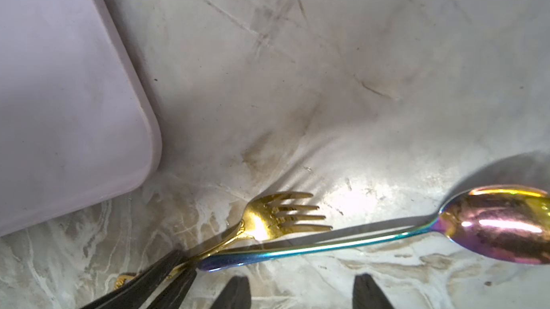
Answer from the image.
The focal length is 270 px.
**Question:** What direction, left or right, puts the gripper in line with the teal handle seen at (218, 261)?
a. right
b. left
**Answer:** b.

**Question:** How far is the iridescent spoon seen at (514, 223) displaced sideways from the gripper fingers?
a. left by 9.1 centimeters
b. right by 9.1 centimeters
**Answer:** b.

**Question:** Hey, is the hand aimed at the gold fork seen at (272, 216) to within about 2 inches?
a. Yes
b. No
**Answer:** a.

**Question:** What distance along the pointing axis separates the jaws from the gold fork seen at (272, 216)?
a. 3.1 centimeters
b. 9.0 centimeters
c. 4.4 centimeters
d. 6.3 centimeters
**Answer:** d.

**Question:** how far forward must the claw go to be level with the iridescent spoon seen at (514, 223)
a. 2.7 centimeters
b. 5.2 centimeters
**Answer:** a.

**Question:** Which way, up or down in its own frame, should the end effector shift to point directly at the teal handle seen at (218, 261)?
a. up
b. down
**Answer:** b.

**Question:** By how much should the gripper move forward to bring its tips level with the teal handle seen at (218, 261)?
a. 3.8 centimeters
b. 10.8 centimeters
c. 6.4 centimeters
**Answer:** c.

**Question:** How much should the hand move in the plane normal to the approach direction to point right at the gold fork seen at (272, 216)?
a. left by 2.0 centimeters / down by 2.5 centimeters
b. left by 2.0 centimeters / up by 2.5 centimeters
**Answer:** a.

